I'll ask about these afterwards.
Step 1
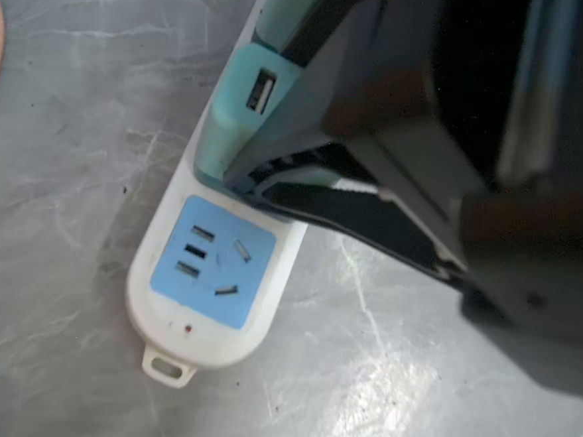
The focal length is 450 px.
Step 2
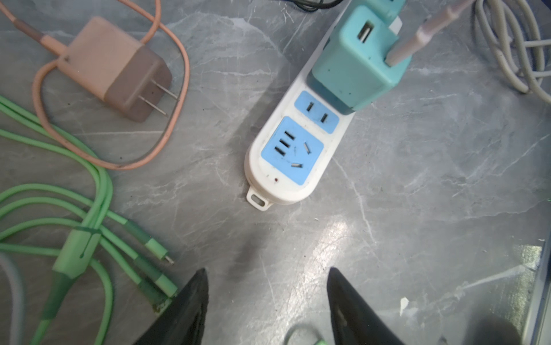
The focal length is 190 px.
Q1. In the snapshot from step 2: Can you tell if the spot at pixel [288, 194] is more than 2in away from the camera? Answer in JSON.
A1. {"estimate": true}

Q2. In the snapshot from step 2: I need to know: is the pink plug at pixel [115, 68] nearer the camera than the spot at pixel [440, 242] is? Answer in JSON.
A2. {"estimate": true}

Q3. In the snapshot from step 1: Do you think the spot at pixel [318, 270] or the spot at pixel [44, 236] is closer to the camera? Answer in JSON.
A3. {"estimate": "spot at pixel [44, 236]"}

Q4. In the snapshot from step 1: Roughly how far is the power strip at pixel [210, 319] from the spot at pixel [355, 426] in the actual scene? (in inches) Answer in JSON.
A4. {"estimate_in": 3.0}

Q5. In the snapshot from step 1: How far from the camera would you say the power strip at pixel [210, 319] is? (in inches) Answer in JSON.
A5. {"estimate_in": 5.7}

